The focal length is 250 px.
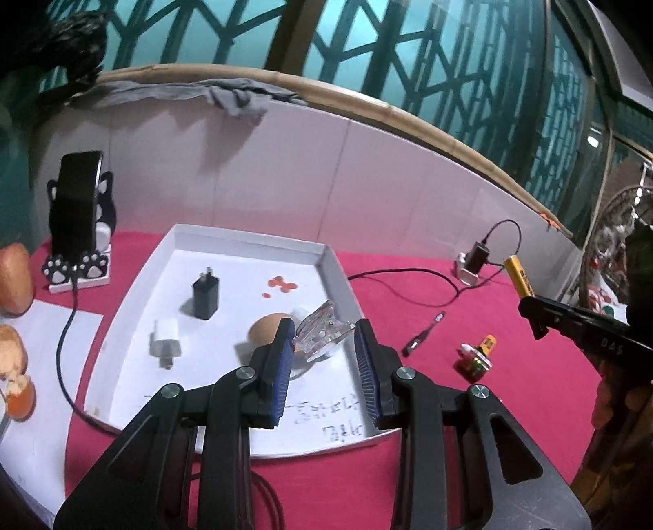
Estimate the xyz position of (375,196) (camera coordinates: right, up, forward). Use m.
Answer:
(0.100, 0.135, 0.459)

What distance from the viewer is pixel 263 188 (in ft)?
1.27

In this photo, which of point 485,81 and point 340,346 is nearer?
point 340,346

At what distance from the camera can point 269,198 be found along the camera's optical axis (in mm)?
399

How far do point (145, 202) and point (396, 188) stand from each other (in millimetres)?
456

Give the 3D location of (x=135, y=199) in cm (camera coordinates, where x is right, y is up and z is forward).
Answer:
(-30.5, 11.1, 31.7)

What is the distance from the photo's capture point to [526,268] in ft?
2.91

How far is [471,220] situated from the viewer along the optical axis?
0.58m

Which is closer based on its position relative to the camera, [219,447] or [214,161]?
[219,447]

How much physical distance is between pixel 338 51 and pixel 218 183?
0.47 m

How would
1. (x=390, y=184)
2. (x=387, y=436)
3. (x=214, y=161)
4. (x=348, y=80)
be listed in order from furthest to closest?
(x=348, y=80)
(x=390, y=184)
(x=214, y=161)
(x=387, y=436)

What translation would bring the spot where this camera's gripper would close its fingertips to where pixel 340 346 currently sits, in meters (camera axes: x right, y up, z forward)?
(0.021, -0.056, 0.150)

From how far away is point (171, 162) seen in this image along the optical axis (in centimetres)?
31.1

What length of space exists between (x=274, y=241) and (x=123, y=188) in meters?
0.28

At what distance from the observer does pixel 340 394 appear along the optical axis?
0.738 ft

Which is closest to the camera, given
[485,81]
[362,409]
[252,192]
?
[362,409]

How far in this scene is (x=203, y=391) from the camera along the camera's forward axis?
2.72 inches

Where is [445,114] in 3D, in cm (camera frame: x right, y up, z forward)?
(39.7, 49.7, 63.7)

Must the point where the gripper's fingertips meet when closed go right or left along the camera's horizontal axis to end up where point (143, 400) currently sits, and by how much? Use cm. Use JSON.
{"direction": "left", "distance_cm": 15.2}

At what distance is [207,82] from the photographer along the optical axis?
27.1cm

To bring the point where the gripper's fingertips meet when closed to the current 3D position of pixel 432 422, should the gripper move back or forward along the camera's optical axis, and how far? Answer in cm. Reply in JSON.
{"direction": "back", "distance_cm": 7.8}

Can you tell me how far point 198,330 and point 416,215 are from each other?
470 mm

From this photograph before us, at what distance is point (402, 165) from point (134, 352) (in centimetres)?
50.6

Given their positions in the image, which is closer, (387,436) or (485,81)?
(387,436)

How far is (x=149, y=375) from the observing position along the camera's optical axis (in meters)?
0.17

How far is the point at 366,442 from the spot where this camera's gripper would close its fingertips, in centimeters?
11.4

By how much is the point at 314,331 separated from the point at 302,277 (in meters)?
0.26
